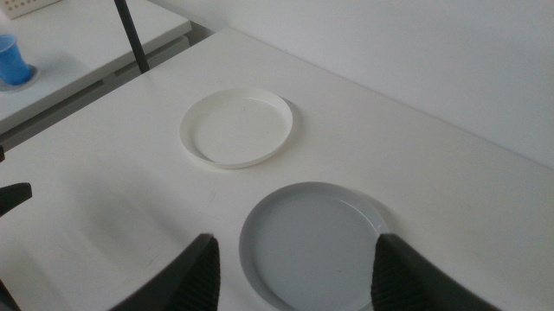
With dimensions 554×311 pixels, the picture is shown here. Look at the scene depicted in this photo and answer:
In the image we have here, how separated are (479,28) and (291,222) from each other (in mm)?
358

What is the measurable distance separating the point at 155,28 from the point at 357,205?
0.678 m

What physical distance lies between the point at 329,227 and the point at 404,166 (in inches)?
6.49

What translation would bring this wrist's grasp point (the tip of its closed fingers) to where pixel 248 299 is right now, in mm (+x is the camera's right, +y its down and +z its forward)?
(-40, 135, 334)

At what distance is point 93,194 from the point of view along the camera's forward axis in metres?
0.577

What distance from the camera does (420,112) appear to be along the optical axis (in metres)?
0.665

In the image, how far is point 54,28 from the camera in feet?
3.154

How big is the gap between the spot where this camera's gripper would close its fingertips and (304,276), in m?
0.363

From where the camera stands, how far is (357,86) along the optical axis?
0.726 m

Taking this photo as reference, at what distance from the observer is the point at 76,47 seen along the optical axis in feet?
2.908

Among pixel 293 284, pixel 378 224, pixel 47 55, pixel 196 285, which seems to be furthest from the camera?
pixel 47 55

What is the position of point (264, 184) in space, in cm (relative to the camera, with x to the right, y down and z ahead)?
(-1.9, 4.3, 57.1)

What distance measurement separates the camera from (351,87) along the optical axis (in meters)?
0.727

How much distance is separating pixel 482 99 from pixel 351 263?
0.319 metres

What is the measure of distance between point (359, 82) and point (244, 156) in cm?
27.3

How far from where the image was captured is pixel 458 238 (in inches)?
19.52

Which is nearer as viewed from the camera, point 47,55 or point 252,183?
point 252,183

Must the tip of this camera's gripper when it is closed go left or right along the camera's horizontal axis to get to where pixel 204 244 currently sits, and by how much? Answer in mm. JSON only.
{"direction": "left", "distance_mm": 26}

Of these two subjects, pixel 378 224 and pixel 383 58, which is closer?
pixel 378 224

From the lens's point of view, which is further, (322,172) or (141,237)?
(322,172)

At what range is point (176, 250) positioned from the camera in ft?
1.650

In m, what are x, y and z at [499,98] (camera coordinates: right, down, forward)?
(0.315, -0.081, 0.560)

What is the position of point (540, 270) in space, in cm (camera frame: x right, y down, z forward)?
(30.9, 13.7, 46.0)

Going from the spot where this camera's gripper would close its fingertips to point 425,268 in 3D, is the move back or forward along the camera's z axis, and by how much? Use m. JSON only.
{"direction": "back", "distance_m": 0.026}

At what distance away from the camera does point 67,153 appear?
2.108ft

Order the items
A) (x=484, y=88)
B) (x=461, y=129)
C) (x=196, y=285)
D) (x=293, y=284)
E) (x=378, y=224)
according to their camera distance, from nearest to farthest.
(x=196, y=285), (x=293, y=284), (x=378, y=224), (x=484, y=88), (x=461, y=129)

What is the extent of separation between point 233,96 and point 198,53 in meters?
0.189
